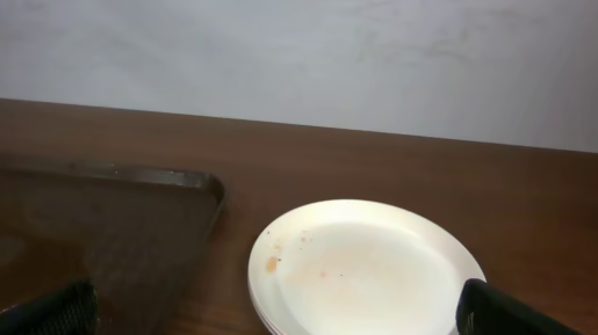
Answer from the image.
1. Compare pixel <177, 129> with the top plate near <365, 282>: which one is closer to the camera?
The top plate near <365, 282>.
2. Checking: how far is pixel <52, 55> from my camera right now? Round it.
The depth is 64 cm.
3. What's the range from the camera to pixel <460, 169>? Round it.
Close to 52 cm.
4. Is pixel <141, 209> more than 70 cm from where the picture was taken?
no
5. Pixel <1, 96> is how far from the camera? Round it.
Roughly 70 cm.
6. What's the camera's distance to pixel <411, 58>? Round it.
Pixel <411, 58> sits about 56 cm away.
